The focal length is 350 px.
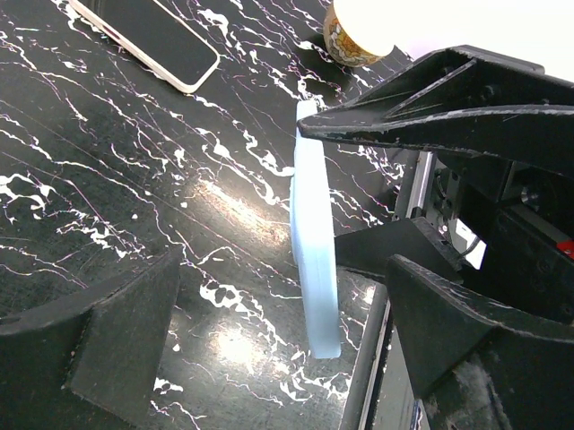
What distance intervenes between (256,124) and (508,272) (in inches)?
13.10

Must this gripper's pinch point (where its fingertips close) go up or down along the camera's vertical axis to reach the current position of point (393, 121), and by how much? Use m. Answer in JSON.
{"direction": "up", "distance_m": 0.060}

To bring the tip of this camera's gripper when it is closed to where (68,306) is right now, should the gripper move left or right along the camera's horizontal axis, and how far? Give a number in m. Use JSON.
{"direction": "left", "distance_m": 0.052}

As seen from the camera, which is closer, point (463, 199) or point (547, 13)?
point (463, 199)

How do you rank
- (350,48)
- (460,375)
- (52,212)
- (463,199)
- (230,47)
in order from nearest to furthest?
1. (460,375)
2. (463,199)
3. (52,212)
4. (230,47)
5. (350,48)

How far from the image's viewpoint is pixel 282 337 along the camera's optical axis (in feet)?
1.201

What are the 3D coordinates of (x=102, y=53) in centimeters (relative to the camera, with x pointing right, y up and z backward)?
(-19.1, 17.0, -35.6)

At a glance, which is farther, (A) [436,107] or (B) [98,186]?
(B) [98,186]

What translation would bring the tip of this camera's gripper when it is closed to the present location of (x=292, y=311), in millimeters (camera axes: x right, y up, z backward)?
(7, -82, -232)

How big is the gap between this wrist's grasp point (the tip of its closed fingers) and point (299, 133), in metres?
0.062

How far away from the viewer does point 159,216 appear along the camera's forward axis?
337 mm

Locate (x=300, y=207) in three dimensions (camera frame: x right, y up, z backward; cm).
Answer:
(0.4, 0.4, -11.5)

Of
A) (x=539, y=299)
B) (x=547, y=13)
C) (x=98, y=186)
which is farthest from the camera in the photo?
(x=547, y=13)

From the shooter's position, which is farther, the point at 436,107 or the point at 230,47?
the point at 230,47

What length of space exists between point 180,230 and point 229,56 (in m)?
0.239

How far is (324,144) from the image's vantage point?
0.480 meters

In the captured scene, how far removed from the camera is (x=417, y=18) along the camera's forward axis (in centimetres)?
68.2

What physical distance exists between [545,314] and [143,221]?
30.7cm

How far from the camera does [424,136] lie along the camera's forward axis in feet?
0.442

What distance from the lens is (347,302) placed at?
16.62 inches

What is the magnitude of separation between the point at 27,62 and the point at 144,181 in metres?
0.147

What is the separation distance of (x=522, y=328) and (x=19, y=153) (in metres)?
0.361

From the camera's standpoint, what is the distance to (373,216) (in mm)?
488

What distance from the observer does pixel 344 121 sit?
0.154 metres

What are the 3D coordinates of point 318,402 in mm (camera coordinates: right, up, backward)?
(32, -194, -365)

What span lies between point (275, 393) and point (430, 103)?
1.000ft

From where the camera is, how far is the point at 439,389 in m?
0.097
